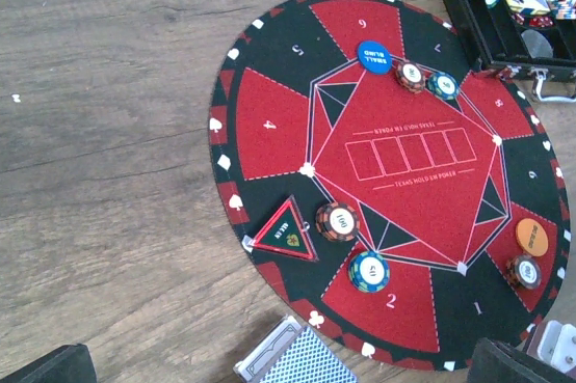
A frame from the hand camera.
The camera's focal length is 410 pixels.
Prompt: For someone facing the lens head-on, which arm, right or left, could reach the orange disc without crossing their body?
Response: Left.

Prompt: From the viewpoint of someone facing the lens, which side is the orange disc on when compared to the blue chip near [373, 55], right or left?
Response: Left.

